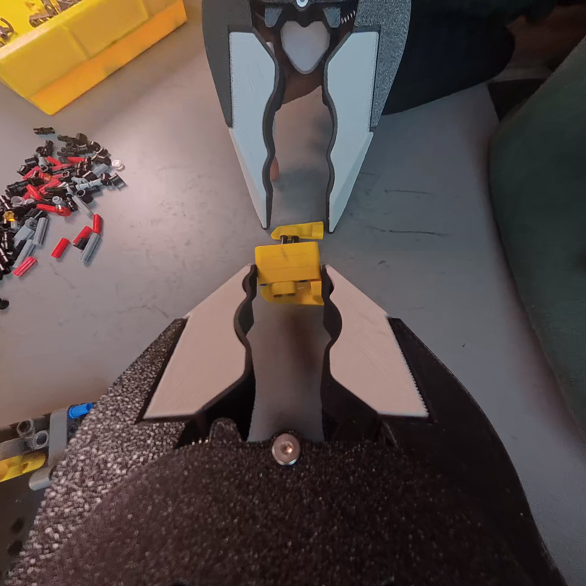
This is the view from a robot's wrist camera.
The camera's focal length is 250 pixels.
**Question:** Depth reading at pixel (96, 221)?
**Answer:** about 188 mm

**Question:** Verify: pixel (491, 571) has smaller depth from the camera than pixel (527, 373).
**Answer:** yes

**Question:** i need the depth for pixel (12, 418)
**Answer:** about 149 mm

